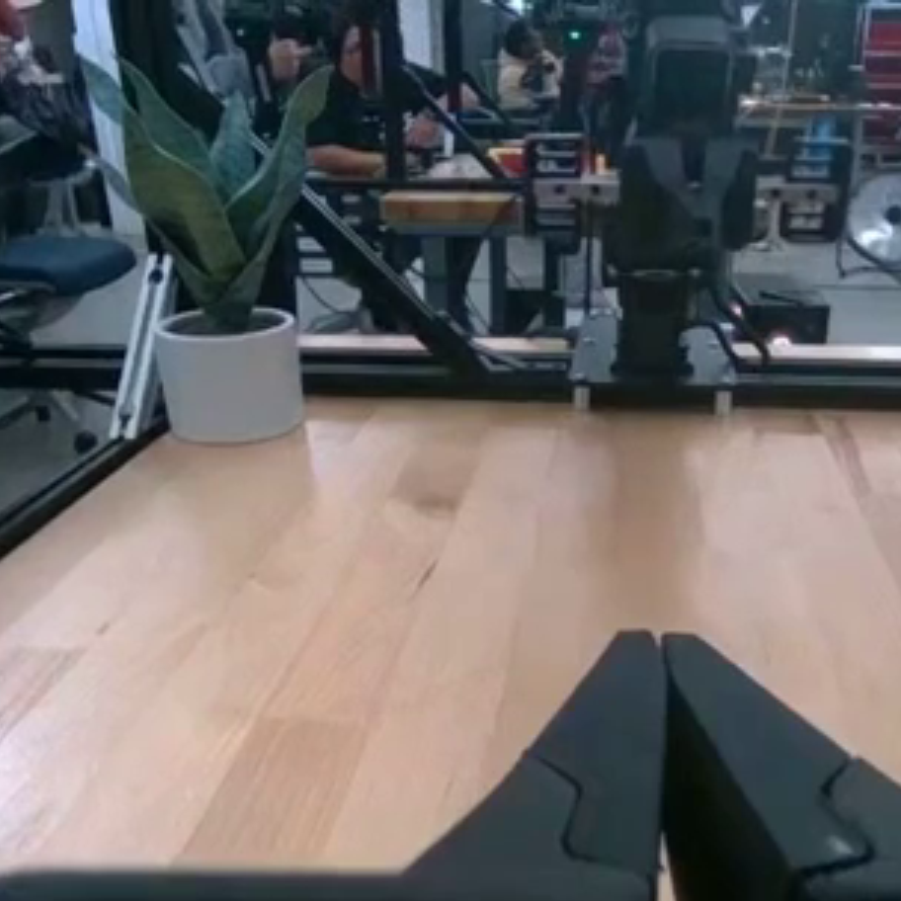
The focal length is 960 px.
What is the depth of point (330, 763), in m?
0.387
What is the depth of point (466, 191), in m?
1.900
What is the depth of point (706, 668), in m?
0.093
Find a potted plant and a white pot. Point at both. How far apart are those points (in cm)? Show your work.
Potted plant: pixel (214, 197), depth ≈ 60.6 cm
White pot: pixel (229, 371), depth ≈ 65.1 cm
Offset across the image ≈ 10.4 cm
Depth offset = 65.1 − 60.6 = 4.5 cm
Distance = √(offset across the image² + depth offset²) = √(10.4² + 4.5²) = 11.3 cm
